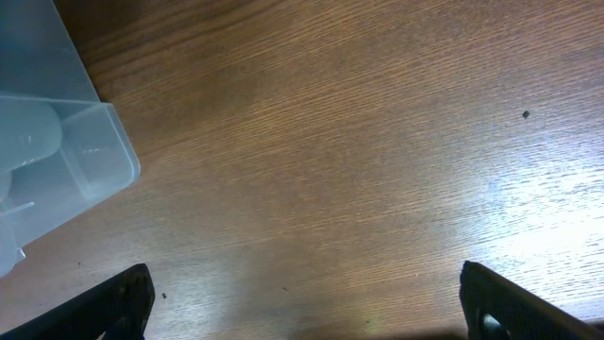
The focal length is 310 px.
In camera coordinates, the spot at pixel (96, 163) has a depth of 29.0 cm.
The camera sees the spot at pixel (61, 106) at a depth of 27.8 cm.
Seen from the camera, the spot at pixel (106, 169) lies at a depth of 29.0 cm.
